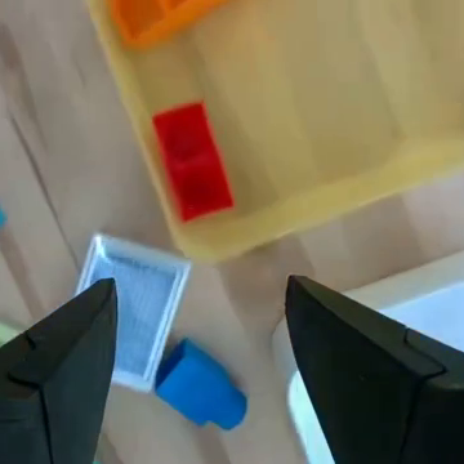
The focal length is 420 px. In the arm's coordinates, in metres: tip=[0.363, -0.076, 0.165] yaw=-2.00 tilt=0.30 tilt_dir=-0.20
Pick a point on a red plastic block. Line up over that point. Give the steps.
Red plastic block: pixel (192, 163)
Where the gripper would land: (205, 241)
Gap right in the picture ≈ -0.009 m
Gap up in the picture ≈ 0.048 m
Picture right, in the arm's axes = (cos(yaw), sin(yaw)) = (cos(-2.00), sin(-2.00)) = (-0.416, -0.909)
Picture up, in the arm's axes = (-sin(yaw), cos(yaw)) = (0.909, -0.416)
Move = gap right * picture right + gap up * picture up = -0.009 * (-0.416, -0.909) + 0.048 * (0.909, -0.416) = (0.047, -0.012) m
New position = tip + move = (0.363, -0.076) + (0.047, -0.012) = (0.410, -0.088) m
Distance to move = sqrt(0.047^2 + (-0.012)^2) = 0.049 m
Lined up before the move (within 0.02 m)? 0.049 >= 0.02, so no
